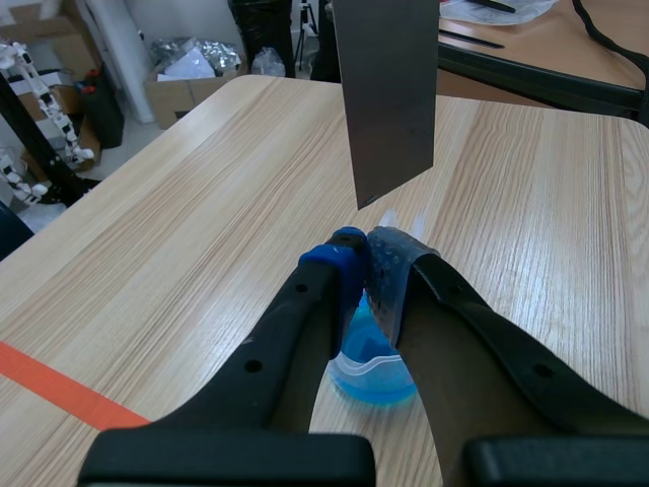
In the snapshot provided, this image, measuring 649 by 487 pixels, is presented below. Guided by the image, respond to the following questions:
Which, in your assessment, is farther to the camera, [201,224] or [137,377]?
[201,224]

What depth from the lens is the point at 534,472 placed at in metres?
0.043

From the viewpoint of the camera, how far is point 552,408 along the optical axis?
5.9cm

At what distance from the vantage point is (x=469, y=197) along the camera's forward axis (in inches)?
16.63

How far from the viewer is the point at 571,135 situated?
48.6 centimetres

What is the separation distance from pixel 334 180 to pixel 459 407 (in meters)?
0.398

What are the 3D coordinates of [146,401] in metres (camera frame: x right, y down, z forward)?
(-0.135, 0.112, 0.294)

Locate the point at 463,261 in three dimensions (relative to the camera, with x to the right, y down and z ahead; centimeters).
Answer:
(12.4, 1.0, 36.3)

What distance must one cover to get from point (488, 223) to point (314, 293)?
1.125ft

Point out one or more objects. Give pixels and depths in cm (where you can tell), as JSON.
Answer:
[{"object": "plate", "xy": [390, 91], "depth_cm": 14.7}, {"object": "blue beaker", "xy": [370, 370]}]

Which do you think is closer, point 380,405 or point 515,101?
point 380,405

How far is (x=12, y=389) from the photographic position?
0.310 meters

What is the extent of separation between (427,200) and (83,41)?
7.941 ft

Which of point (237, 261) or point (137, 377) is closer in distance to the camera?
point (137, 377)

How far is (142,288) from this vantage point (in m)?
0.372

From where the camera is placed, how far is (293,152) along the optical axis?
1.674 feet

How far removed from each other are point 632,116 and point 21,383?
2.444 ft

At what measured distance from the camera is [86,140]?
2.016m
